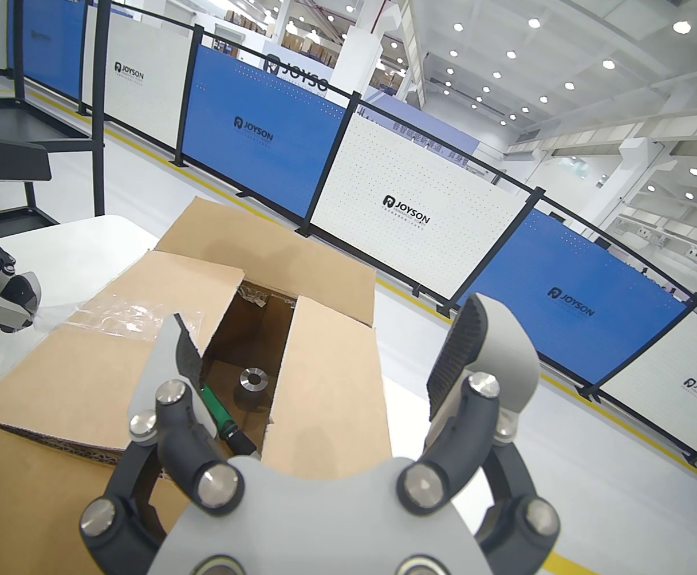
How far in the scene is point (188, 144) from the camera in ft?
8.369

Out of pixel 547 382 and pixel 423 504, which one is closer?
pixel 423 504

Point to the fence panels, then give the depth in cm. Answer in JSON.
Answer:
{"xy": [411, 207], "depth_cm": 230.1}

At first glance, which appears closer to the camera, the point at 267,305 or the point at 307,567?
the point at 307,567

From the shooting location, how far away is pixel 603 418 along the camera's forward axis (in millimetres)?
2312

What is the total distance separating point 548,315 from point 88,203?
3443 millimetres

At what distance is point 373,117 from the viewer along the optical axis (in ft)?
7.289

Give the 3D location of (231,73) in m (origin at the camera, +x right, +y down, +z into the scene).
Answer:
(-0.989, -1.788, 2.175)

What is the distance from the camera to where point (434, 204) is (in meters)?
2.243

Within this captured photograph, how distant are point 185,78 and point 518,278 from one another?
10.905ft

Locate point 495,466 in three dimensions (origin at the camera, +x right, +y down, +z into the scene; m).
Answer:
(0.043, 0.053, 0.081)

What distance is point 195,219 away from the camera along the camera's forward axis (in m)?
0.406

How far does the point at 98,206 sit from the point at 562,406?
3004mm

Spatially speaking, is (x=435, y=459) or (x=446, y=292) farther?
(x=446, y=292)

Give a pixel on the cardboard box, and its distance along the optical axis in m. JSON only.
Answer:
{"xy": [330, 372], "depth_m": 0.293}

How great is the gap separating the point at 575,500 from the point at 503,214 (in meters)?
1.830

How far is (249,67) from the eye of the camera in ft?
6.964

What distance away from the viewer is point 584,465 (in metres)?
1.703

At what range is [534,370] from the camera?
8.3 cm
